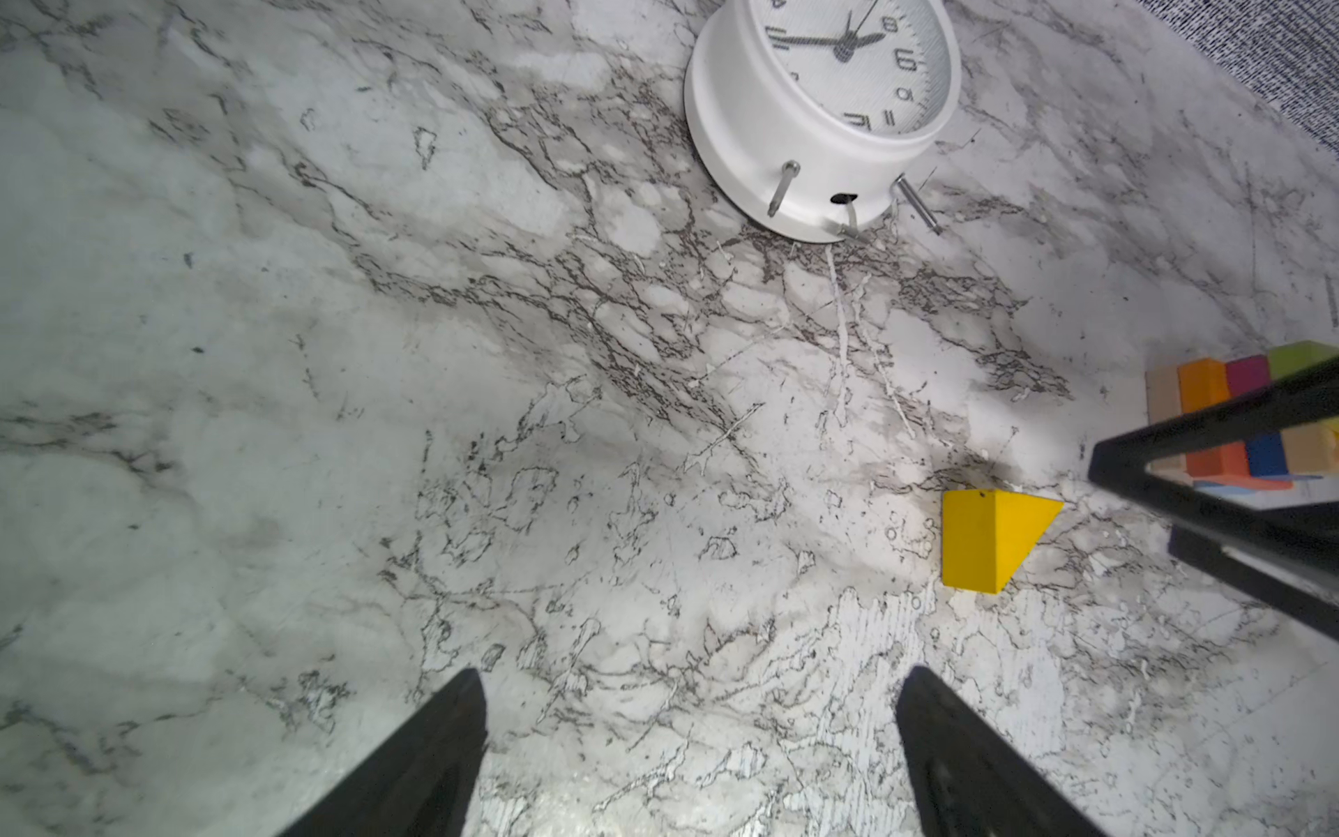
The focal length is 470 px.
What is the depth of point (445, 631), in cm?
15.8
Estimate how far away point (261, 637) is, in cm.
14.3
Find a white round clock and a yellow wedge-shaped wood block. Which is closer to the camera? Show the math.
White round clock: pixel (797, 94), depth ≈ 16.8 cm
Yellow wedge-shaped wood block: pixel (997, 524), depth ≈ 19.6 cm
Comparison: 16.8 < 19.6
Closer: white round clock
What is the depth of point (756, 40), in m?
0.169
